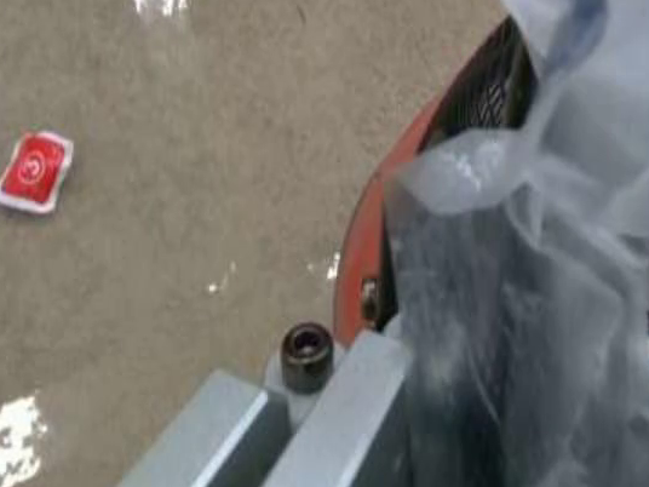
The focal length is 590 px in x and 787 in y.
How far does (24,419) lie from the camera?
461 mm

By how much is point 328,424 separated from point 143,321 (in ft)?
1.418

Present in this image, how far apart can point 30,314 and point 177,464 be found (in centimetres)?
44.7

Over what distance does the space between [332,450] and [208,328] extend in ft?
1.408

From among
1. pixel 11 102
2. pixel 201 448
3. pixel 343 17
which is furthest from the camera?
pixel 343 17

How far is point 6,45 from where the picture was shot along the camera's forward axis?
1.738 ft

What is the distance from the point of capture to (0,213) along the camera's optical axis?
0.494 m

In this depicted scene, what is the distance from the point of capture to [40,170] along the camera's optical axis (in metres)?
0.496

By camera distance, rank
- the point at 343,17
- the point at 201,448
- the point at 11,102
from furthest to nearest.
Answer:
the point at 343,17 > the point at 11,102 > the point at 201,448

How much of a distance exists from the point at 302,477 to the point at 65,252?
0.463 m

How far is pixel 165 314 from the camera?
0.494m

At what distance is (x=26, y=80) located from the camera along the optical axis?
1.721ft

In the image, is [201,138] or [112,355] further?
[201,138]

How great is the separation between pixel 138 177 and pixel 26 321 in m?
0.113

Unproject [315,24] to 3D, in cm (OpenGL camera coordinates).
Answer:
(-0.8, 16.2, -58.5)

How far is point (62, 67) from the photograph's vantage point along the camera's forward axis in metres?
0.532

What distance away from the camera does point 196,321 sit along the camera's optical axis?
0.496 m

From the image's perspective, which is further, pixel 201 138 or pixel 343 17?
pixel 343 17

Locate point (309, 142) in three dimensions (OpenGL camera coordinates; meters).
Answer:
(-0.012, 0.070, -0.551)

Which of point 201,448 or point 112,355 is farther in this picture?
point 112,355

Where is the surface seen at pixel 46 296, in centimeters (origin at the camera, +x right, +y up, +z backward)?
(-20.5, -2.8, -48.4)

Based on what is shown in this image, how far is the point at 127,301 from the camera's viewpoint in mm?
492

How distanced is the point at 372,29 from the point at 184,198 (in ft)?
0.735
